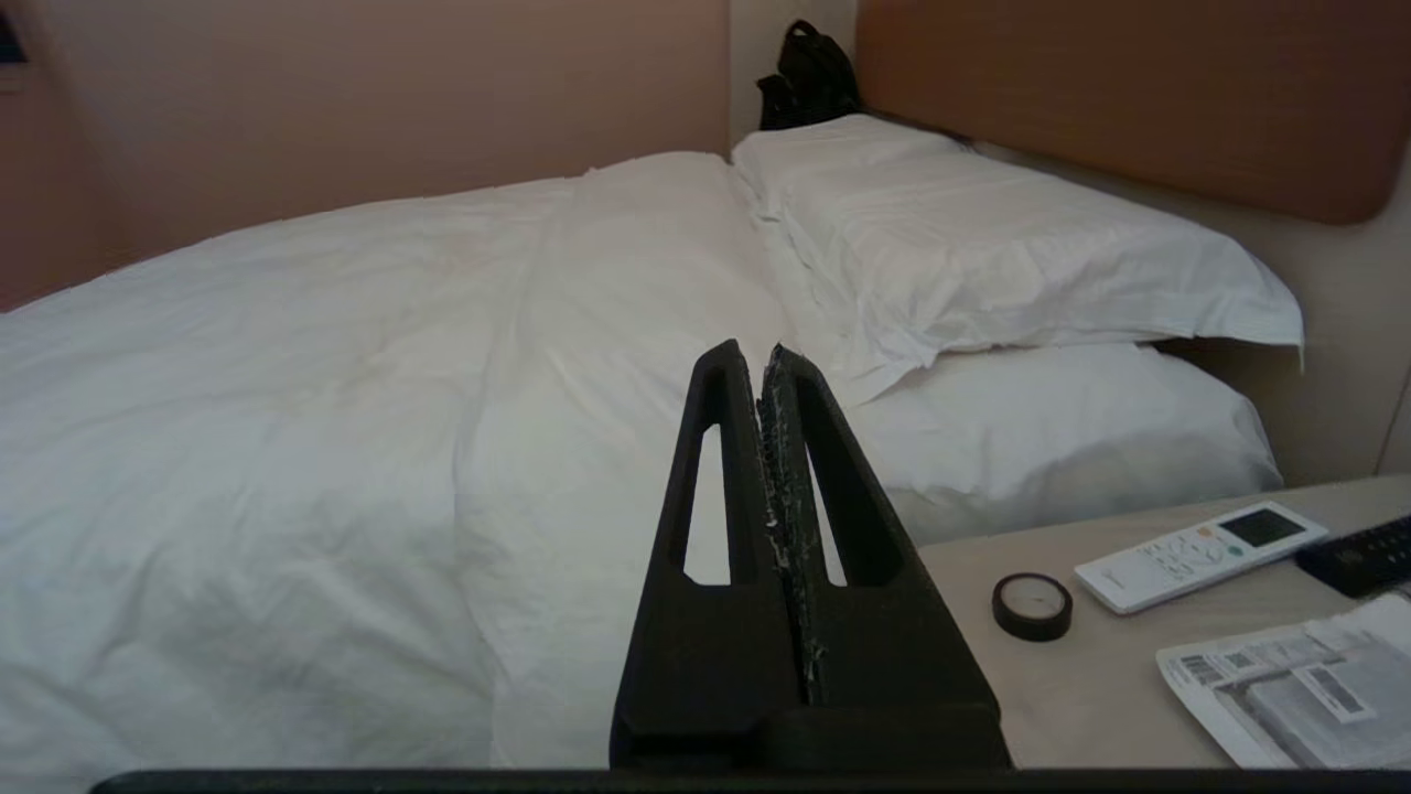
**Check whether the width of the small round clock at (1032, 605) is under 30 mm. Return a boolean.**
False

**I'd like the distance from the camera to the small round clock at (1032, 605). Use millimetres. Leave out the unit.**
533

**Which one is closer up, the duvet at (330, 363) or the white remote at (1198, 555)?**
white remote

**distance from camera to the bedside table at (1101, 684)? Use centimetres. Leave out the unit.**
47.7

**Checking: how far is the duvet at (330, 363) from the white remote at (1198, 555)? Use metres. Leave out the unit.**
0.939

